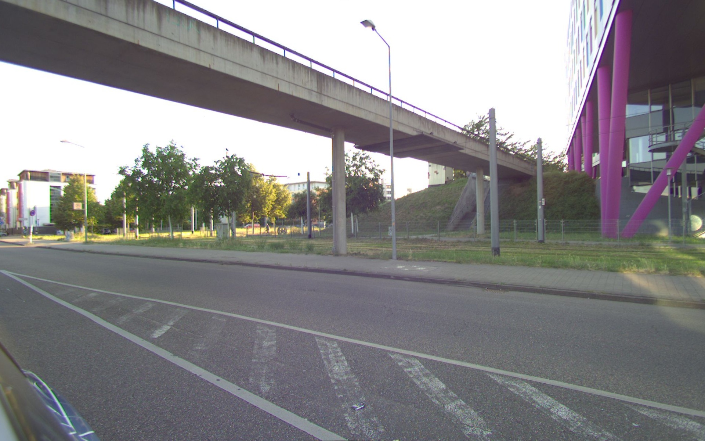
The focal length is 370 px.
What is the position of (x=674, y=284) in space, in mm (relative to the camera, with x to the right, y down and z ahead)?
(7393, 1435, 8268)

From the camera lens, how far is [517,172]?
3526 centimetres

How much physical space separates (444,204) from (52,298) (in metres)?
38.1

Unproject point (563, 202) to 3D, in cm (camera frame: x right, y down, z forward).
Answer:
(1913, -143, 3239)

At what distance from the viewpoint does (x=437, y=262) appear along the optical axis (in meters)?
13.3

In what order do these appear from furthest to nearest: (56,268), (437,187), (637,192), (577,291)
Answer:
(437,187), (637,192), (56,268), (577,291)

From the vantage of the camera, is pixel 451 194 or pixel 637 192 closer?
pixel 637 192

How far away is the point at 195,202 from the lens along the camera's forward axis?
79.1 ft

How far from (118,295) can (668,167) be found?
30229mm

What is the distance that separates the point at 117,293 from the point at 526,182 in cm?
4025

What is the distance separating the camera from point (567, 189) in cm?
3370

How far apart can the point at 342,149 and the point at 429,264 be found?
7.29 metres

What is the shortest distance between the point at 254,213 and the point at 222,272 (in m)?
46.8

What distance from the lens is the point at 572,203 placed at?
31510mm

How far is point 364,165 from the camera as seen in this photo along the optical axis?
33858mm

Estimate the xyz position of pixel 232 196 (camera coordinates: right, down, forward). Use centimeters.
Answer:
(-739, -140, 2365)

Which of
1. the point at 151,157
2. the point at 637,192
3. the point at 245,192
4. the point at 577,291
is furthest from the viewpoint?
the point at 637,192

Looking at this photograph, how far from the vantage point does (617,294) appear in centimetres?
749

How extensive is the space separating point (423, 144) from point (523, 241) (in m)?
8.41

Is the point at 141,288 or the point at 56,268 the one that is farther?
the point at 56,268

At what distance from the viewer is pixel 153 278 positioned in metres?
10.7

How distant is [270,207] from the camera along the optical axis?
55367mm

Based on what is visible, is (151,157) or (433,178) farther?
(433,178)
